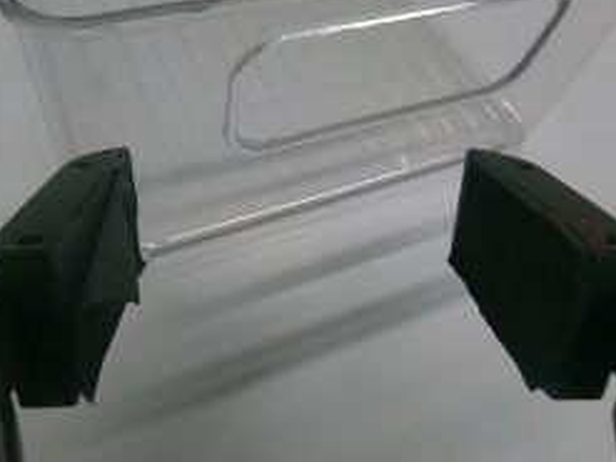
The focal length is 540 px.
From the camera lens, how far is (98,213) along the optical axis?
3.33 inches

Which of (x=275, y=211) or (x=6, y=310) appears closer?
(x=6, y=310)

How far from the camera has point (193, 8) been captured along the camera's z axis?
3.24 inches

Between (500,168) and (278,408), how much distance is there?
0.256 feet

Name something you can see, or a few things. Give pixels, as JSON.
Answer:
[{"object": "clear plastic bin", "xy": [342, 73]}]

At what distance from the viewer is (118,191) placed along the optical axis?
0.305 feet

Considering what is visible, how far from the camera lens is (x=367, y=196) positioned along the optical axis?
0.574 feet

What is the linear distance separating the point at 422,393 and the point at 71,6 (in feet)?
0.59

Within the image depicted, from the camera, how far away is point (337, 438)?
135 millimetres

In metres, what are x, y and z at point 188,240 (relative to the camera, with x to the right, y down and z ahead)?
(-0.034, 0.003, 0.153)

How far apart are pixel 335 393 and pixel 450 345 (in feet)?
0.12

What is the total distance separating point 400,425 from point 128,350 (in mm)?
72

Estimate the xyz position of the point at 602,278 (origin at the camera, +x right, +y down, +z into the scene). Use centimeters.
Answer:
(4.2, 0.7, 8.0)

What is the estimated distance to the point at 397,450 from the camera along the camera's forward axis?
5.36 inches

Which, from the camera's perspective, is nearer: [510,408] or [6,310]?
[6,310]

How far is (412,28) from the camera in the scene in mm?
223

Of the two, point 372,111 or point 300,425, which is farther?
point 372,111

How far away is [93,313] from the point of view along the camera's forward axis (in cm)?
8.3
